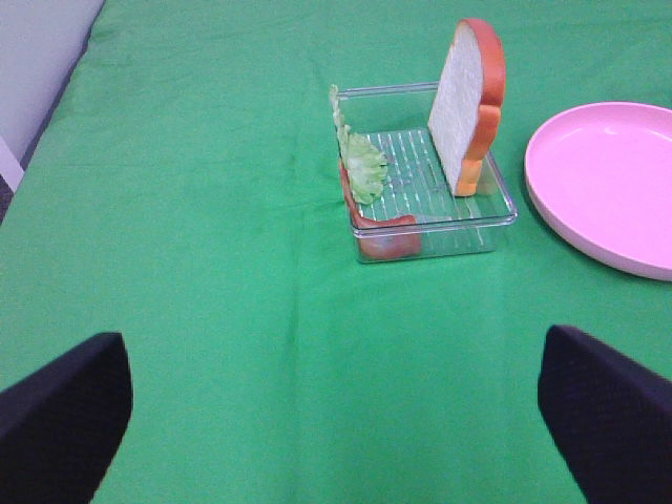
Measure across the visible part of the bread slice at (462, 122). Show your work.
Actual size ≈ 13.8 cm
Edges: (447, 179), (490, 26)
Size in the image = √((490 − 447)² + (179 − 26)²) = 159 px
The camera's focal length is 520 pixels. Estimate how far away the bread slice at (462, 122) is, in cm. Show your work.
Distance from the camera = focal length × actual size / size in the image = 520 × 13.8 / 159 = 45.1 cm
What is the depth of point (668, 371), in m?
0.38
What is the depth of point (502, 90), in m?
0.40
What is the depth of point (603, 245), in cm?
41.5
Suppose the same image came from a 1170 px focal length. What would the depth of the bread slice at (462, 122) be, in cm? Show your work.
Distance from the camera = focal length × actual size / size in the image = 1170 × 13.8 / 159 = 101.5 cm
